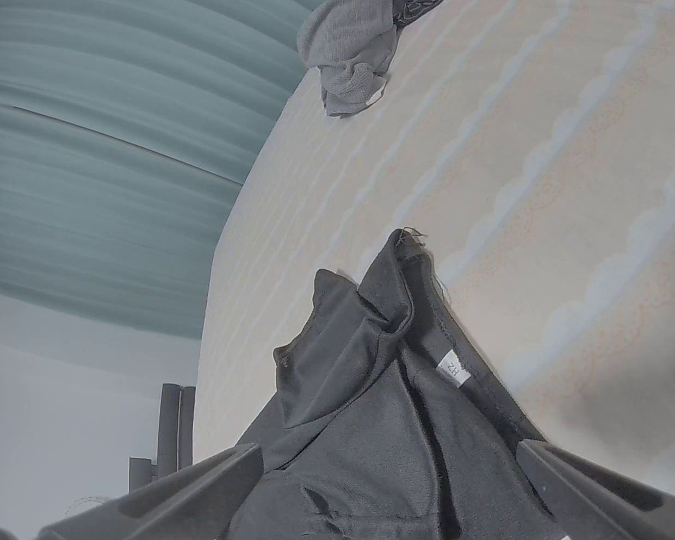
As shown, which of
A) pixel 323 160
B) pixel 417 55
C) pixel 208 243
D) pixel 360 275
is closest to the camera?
pixel 360 275

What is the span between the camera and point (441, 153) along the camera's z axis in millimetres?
208

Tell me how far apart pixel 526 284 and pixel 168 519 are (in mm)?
163

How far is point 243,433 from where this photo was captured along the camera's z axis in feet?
1.333

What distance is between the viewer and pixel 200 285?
2151 millimetres

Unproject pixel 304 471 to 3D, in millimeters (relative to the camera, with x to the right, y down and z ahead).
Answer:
(-35, 175, 213)

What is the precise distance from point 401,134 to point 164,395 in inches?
102.31

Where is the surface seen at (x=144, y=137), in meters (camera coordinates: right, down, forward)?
(-1.064, -0.737, 1.363)

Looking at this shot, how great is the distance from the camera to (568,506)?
0.135 ft

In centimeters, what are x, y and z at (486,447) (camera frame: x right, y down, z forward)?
(6.6, 7.9, 10.0)

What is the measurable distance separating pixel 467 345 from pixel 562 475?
0.303 feet

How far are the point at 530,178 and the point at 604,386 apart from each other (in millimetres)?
117

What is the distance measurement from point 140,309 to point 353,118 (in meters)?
2.509

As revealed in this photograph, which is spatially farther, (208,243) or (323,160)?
(208,243)

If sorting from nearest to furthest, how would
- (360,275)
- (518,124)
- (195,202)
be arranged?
(518,124) < (360,275) < (195,202)

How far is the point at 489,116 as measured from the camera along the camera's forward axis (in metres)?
0.176

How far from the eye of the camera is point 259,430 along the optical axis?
32.4 centimetres

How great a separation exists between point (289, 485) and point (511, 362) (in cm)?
23.9

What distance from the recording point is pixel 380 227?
0.803 feet

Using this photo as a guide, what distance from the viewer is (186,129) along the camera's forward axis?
140.1 centimetres

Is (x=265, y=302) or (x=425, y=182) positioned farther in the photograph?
(x=265, y=302)

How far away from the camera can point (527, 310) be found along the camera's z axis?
117mm

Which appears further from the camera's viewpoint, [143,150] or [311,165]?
[143,150]
